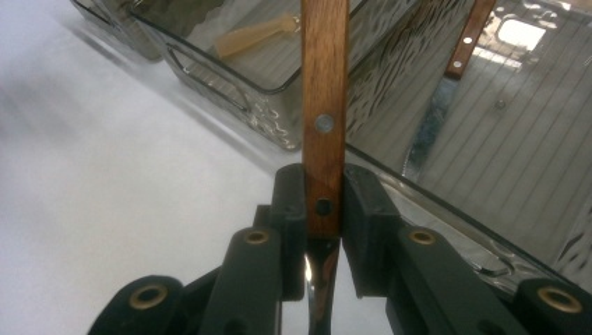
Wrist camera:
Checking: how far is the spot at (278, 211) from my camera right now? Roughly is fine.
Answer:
I'd say 0.07 metres.
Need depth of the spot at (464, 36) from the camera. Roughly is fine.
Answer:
Its depth is about 0.25 metres.
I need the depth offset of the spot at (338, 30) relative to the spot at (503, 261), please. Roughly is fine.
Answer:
Just about -0.05 metres.
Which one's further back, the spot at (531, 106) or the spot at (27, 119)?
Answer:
The spot at (27, 119), by depth.
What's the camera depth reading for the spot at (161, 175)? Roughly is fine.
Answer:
It's 0.25 metres away.
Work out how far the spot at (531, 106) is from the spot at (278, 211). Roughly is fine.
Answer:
Straight line: 0.25 metres.
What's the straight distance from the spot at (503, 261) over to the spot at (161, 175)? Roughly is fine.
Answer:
About 0.24 metres.
